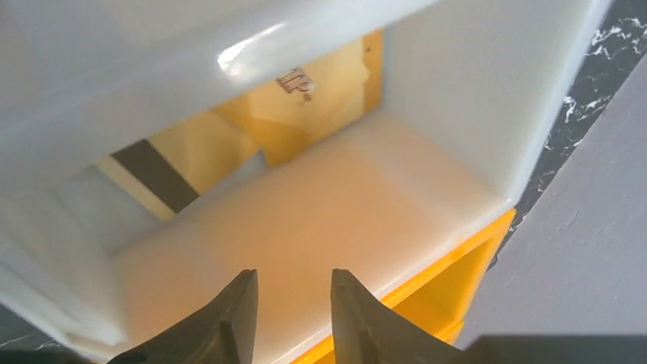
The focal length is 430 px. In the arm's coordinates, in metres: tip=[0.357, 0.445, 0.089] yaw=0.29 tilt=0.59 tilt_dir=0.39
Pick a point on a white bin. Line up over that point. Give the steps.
White bin: at (433, 109)
Spot straight below the gripper: (218, 184)
Error right in the picture ≈ 0.086 m
Error up in the picture ≈ 0.025 m
Picture right, in the arm's axes = (cos(yaw), sin(yaw)) = (cos(0.29), sin(0.29)) = (0.958, 0.286)
Picture up, in the arm's axes = (-sin(yaw), cos(yaw)) = (-0.286, 0.958)
Move = error right × picture right + error up × picture up = 0.086 × (0.958, 0.286) + 0.025 × (-0.286, 0.958) = (0.075, 0.049) m
Target = tip + move = (0.357, 0.445) + (0.075, 0.049) = (0.432, 0.494) m
Length of the move = √(0.075² + 0.049²) = 0.090 m
Lined up already (within 0.02 m)? 0.090 ≥ 0.02, so no
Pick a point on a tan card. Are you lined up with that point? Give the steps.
Tan card: at (319, 104)
Spot straight below the gripper: (218, 184)
Error right in the picture ≈ 0.049 m
Error up in the picture ≈ 0.024 m
Picture right, in the arm's axes = (cos(yaw), sin(yaw)) = (cos(0.29), sin(0.29)) = (0.958, 0.286)
Picture up, in the arm's axes = (-sin(yaw), cos(yaw)) = (-0.286, 0.958)
Move = error right × picture right + error up × picture up = 0.049 × (0.958, 0.286) + 0.024 × (-0.286, 0.958) = (0.040, 0.037) m
Target = tip + move = (0.357, 0.445) + (0.040, 0.037) = (0.397, 0.482) m
Length of the move = √(0.040² + 0.037²) = 0.054 m
Lined up (within 0.02 m)? 0.054 ≥ 0.02, so no
